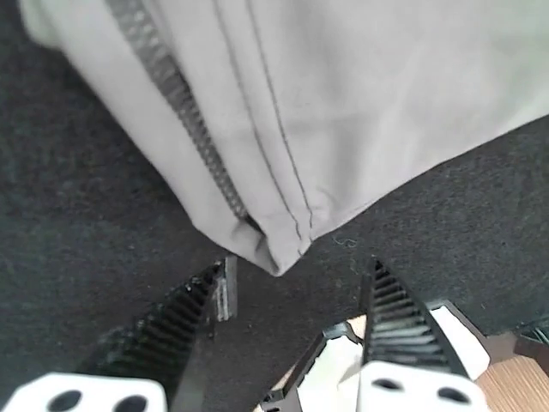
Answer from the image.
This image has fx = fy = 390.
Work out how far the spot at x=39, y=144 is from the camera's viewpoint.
4.8 in
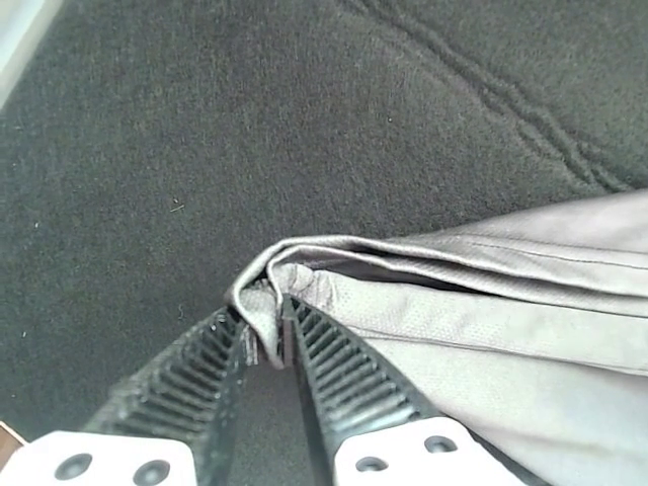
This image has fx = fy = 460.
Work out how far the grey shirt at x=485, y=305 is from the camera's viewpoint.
7.4 in
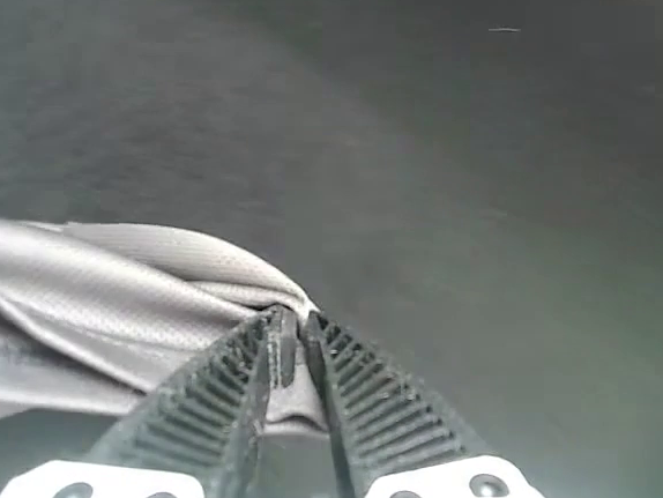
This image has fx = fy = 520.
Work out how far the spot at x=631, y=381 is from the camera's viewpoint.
9.4 in
